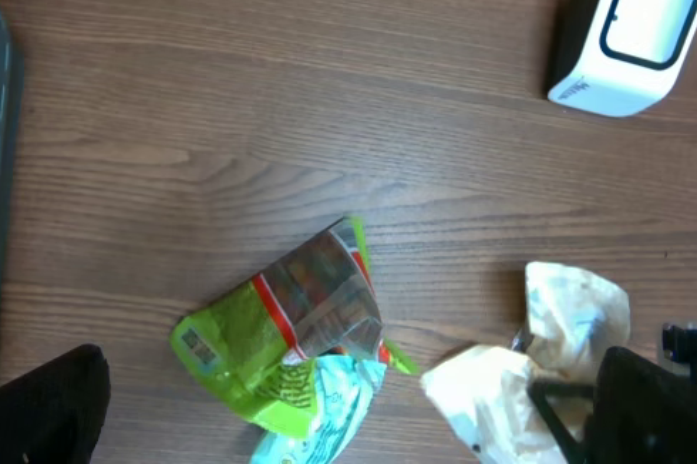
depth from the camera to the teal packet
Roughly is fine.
The distance between the lens and the teal packet is 34 cm.
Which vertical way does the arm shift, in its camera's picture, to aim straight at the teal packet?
Aiming the end effector at the teal packet requires, in the camera image, a move down.
